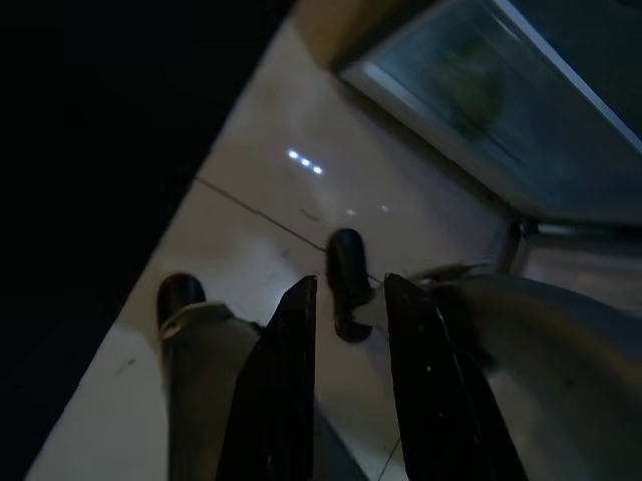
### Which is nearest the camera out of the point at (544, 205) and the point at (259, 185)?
The point at (259, 185), by the look of it.

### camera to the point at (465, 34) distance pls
Depth: 18.6 in.

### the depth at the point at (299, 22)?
Roughly 24.8 in from the viewpoint.

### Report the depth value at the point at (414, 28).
Maybe 18.4 in.

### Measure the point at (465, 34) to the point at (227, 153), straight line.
Around 14.1 in, point to point.

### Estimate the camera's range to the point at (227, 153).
Roughly 24.1 in.

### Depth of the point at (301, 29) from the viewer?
About 24.8 in from the camera.

